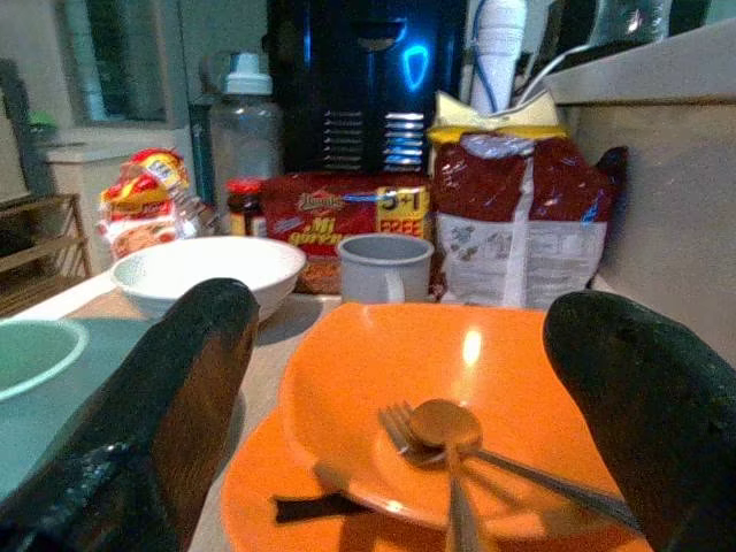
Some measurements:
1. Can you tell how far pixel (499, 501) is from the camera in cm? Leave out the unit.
21.2
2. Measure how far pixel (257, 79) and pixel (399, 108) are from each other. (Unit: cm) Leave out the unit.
18.6
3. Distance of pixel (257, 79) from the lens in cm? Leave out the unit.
56.4
